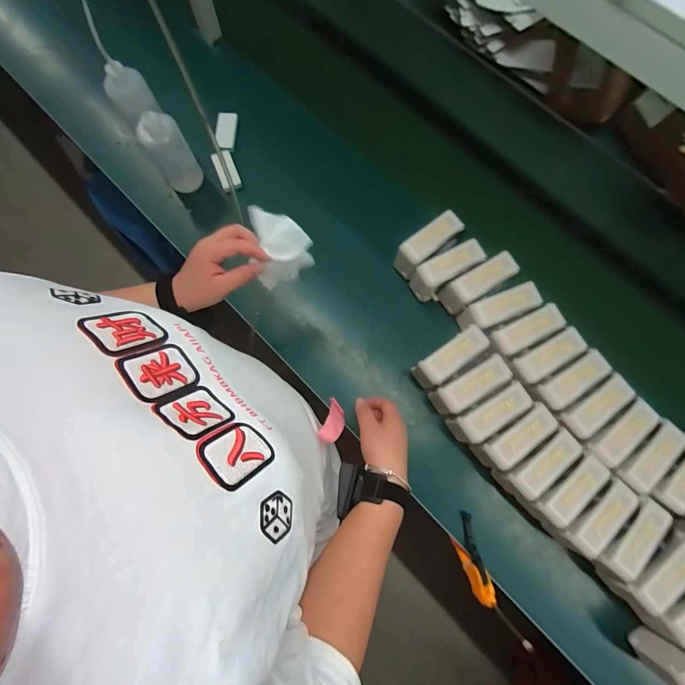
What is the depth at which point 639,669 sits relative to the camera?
570mm

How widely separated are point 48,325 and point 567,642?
2.774ft

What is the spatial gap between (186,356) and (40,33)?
73.92 inches

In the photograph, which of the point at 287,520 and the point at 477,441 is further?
the point at 477,441

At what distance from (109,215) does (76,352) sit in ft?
3.745

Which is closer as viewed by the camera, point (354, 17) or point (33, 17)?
point (354, 17)

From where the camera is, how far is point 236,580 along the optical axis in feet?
0.708

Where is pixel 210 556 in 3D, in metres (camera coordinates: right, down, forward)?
(-0.076, 0.123, 0.211)

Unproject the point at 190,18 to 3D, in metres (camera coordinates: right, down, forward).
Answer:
(-0.370, -0.788, 0.895)

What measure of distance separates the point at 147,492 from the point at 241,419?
9.1 centimetres

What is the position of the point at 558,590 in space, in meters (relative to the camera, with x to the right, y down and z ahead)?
(0.363, 0.418, 0.620)

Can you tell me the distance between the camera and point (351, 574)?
393mm

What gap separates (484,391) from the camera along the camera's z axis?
597mm

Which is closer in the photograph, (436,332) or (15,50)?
(436,332)

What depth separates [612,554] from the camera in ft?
1.774

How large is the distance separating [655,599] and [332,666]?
0.497 m

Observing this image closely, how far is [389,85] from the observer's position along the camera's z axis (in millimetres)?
988

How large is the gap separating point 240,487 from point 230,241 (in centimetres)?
31.1

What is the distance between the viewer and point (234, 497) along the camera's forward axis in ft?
0.785

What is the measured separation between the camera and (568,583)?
0.618 meters

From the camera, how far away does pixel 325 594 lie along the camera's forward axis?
1.255ft

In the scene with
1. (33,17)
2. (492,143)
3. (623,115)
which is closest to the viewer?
(623,115)

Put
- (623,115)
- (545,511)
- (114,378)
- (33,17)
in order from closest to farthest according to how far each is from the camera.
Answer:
(114,378) → (545,511) → (623,115) → (33,17)
